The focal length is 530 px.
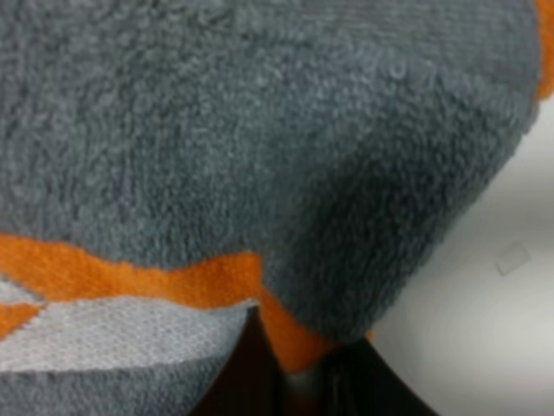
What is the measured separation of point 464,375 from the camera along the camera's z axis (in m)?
0.134

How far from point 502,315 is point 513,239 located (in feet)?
0.067

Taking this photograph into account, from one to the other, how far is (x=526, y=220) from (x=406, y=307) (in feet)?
0.110

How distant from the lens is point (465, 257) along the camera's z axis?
12.3 cm

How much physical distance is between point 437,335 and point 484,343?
0.51 inches

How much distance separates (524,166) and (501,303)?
34 millimetres

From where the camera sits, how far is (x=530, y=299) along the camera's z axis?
0.426ft

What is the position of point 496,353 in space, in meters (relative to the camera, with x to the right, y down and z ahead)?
(0.054, 0.036, 0.133)

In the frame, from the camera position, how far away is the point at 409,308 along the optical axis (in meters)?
0.126

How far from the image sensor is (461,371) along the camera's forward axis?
0.438ft

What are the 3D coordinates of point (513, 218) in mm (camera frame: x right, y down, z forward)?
(53, 2, 120)

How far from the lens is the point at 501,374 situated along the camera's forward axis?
136mm

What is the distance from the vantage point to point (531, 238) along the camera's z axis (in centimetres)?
12.3

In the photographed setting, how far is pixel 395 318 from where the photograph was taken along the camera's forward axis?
0.417 feet

